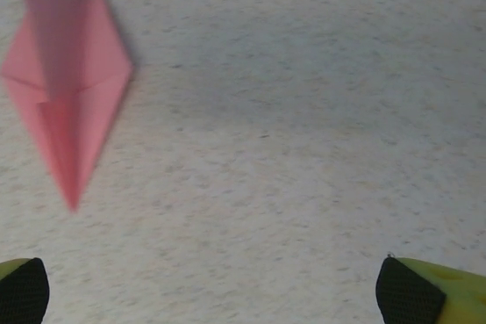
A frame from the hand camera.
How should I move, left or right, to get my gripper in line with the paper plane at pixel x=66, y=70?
Easy: left.
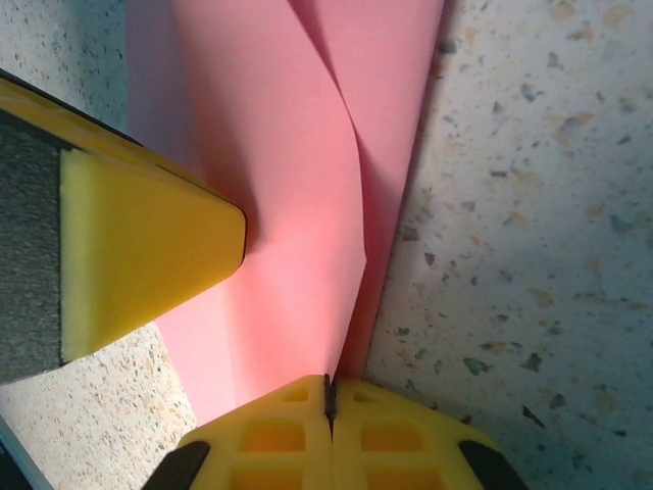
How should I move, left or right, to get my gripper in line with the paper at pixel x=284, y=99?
Easy: left.
